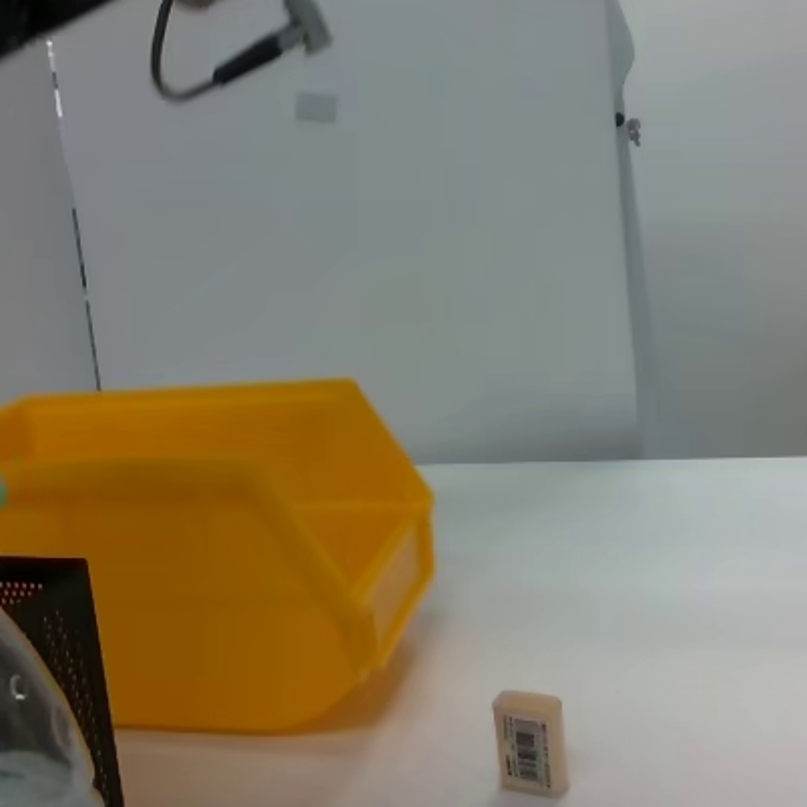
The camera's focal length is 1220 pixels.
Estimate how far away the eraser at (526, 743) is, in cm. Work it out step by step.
True span ≈ 2.4 cm
Opposite edges: (496, 745), (564, 741)
Span in the image = √((564 - 496)² + (745 - 741)²) = 68 px
Distance from the camera = focal length × true span / span in the image = 1220 × 2.4 / 68 = 43.1 cm
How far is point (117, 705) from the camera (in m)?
0.512
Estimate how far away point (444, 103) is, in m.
0.839
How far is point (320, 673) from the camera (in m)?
0.476
